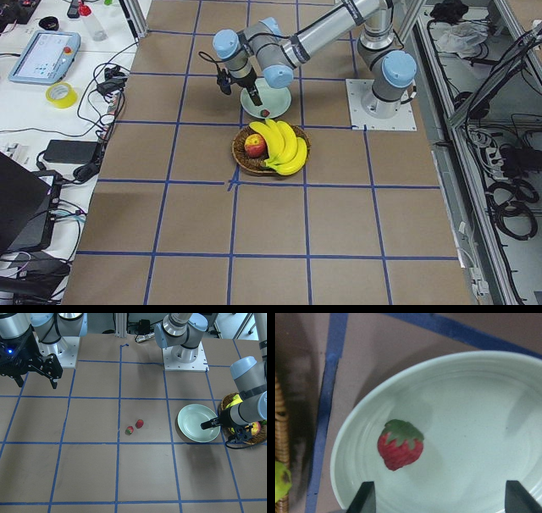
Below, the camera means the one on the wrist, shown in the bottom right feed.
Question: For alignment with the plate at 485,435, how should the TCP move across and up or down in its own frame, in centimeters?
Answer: 3.5 right, then 2.9 up

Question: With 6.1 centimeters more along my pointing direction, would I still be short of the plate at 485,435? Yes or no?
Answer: no

